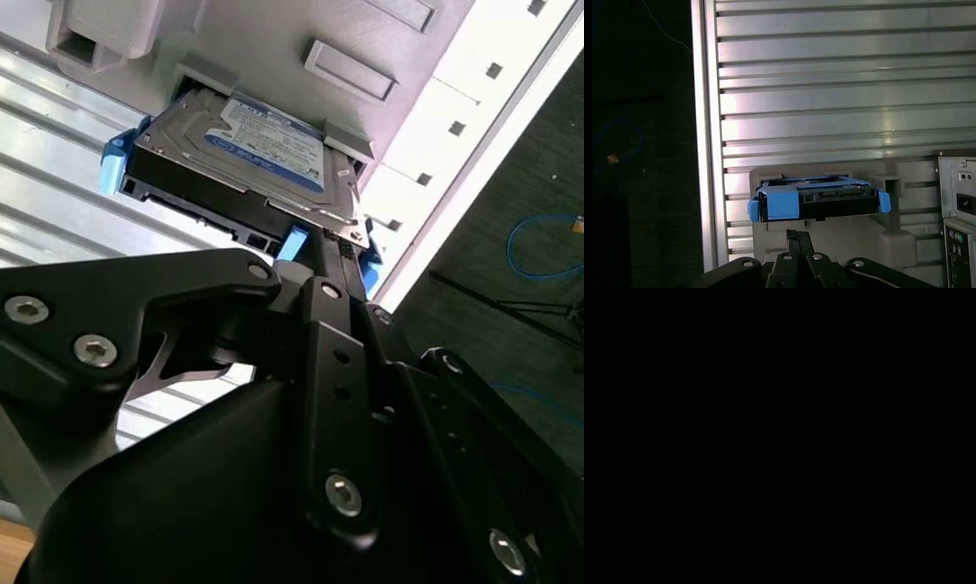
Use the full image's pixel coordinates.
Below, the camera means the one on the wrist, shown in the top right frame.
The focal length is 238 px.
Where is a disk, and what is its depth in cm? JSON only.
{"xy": [817, 200], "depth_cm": 20.0}
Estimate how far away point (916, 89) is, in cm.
36.4
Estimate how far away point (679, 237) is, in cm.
114.2
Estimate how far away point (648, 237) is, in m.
1.14
